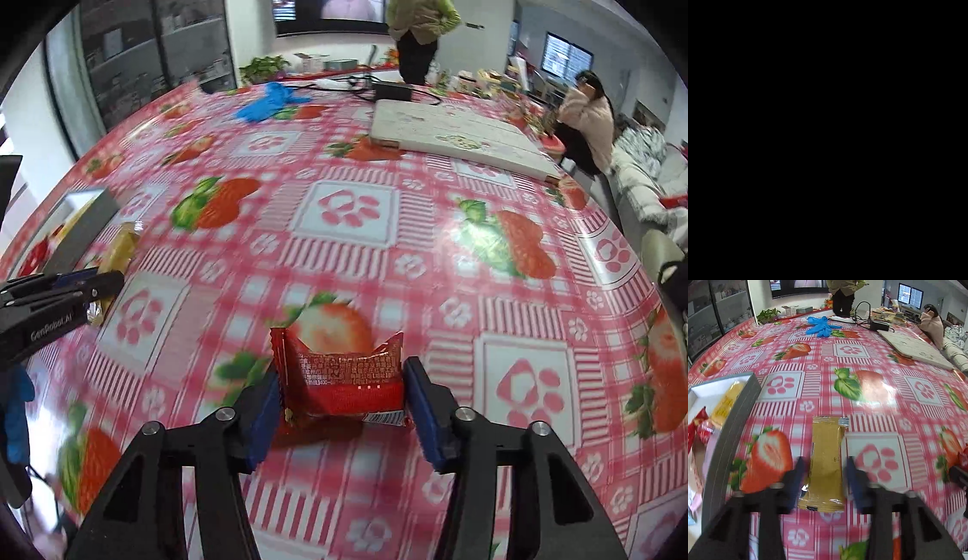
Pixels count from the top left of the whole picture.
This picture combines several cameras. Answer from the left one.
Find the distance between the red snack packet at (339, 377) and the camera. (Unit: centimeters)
10.5
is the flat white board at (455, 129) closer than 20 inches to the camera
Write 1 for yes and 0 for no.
1
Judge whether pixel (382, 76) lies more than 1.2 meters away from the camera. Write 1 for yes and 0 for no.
1
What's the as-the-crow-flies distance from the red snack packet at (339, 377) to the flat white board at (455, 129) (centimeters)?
33.5
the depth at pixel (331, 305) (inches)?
5.8
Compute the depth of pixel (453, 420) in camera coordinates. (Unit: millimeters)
72
